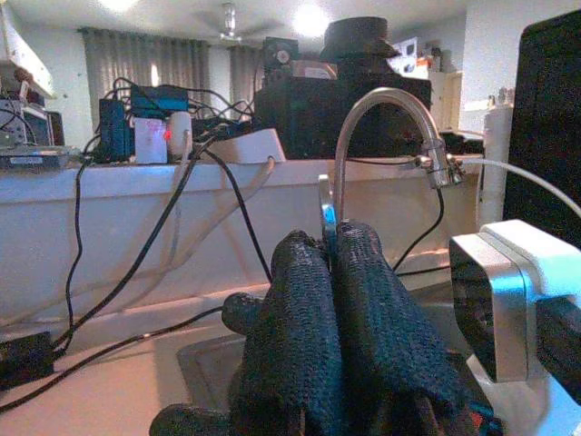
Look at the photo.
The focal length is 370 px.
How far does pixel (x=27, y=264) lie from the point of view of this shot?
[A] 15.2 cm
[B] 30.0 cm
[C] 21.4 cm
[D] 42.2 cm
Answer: D
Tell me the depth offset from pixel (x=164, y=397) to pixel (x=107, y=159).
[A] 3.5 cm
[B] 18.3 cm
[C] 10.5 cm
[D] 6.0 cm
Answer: C
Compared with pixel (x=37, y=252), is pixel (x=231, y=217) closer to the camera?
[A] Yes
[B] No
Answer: B
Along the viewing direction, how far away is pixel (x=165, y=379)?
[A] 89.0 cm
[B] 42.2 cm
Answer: B
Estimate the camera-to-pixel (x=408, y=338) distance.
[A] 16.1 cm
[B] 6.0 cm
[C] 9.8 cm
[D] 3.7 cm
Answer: B
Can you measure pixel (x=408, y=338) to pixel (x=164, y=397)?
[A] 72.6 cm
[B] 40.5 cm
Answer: B
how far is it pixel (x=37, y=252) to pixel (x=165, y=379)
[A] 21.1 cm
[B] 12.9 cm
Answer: A
